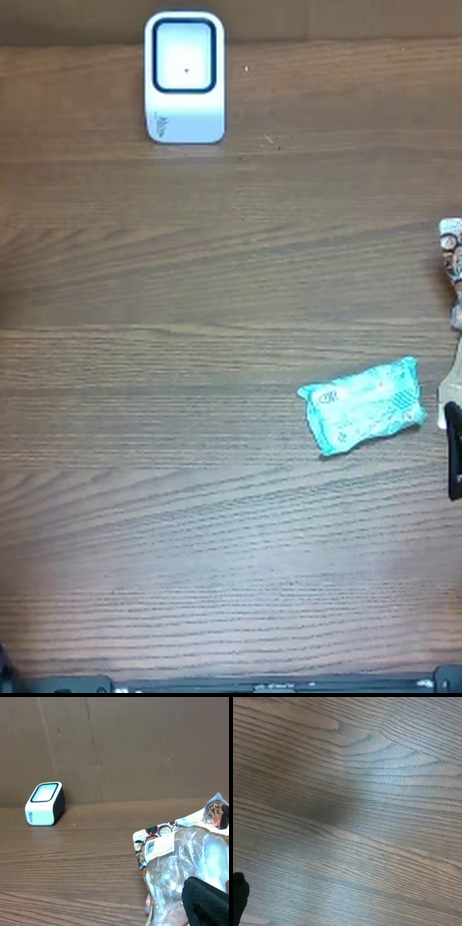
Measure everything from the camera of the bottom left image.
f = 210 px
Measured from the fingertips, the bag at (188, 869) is 0.178 metres away.
